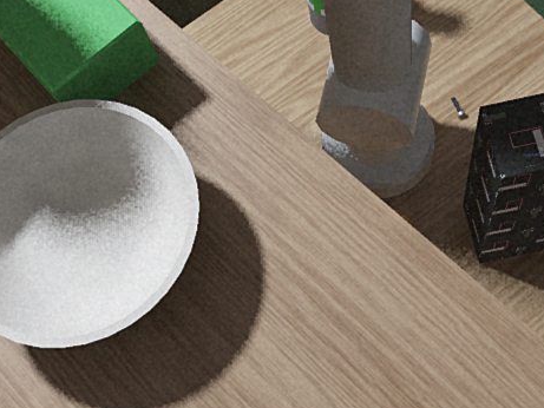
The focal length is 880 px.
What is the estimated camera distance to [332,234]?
29.7 centimetres

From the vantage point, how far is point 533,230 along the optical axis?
2.626ft

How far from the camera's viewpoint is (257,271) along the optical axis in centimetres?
29.6

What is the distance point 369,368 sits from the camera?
279 mm

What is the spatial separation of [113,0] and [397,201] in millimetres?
628

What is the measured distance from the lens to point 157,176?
30.3cm

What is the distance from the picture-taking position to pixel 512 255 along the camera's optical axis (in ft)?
2.830

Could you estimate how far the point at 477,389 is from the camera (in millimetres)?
272

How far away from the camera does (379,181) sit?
87.9 centimetres

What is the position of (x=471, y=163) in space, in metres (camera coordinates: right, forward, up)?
(0.179, 0.788, 0.037)

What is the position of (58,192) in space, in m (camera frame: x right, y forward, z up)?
(-0.076, 0.312, 0.004)

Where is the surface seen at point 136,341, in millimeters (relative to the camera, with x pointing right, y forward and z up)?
(-45, 293, -46)

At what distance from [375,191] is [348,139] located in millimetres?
98

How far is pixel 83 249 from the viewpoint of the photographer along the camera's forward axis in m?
0.303
